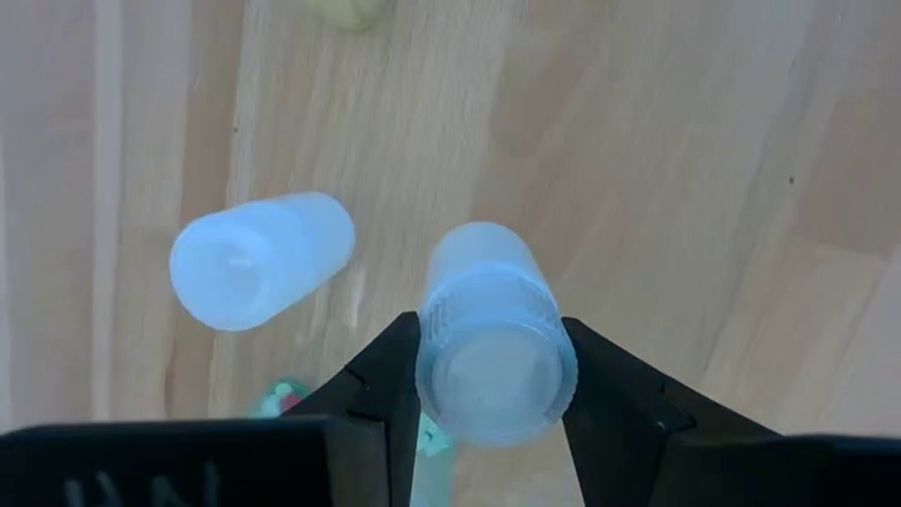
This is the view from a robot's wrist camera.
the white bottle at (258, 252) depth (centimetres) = 11.7
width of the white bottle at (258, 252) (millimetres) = 32
